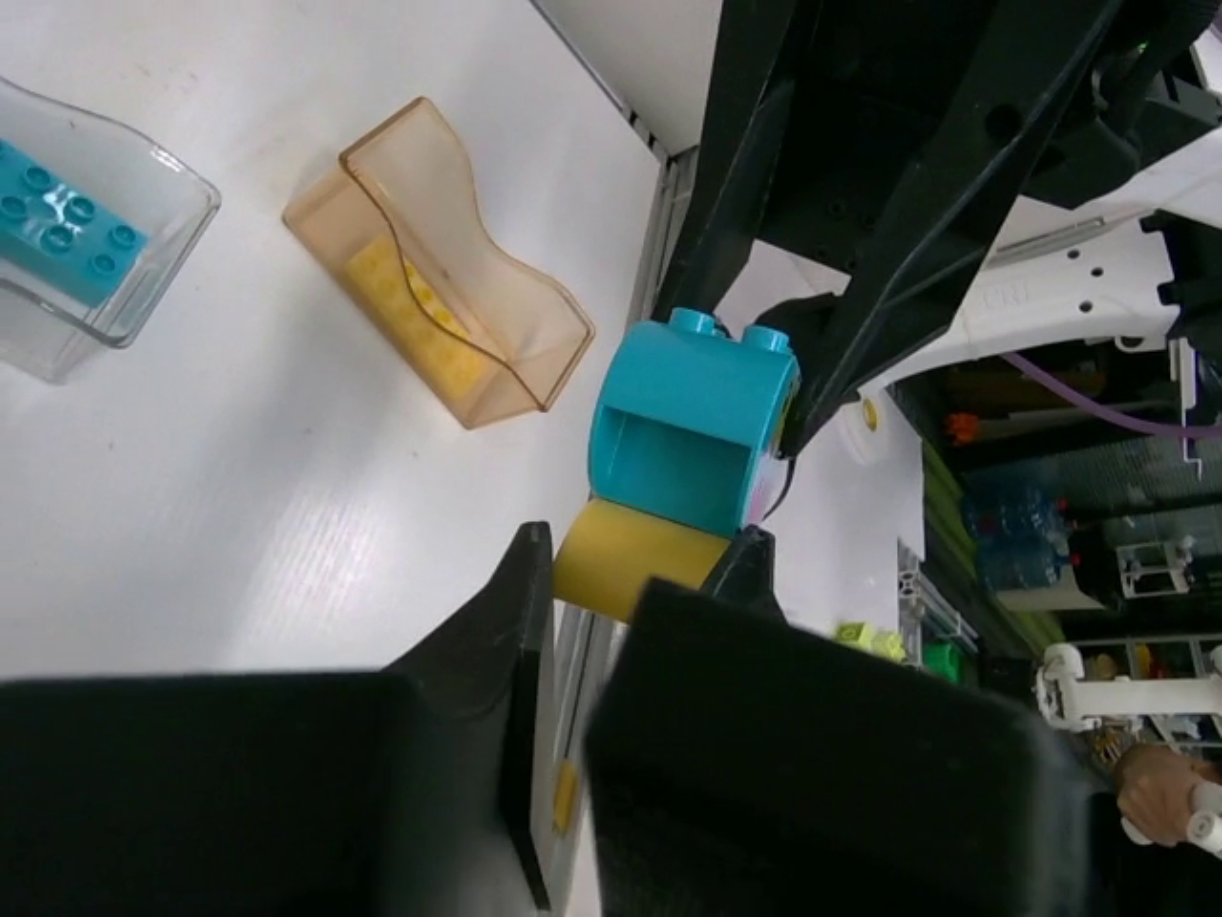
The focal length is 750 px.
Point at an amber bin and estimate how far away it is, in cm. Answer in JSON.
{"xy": [485, 325], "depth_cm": 47.8}
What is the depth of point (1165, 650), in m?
4.53
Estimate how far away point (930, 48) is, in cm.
17.4
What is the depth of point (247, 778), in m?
0.04
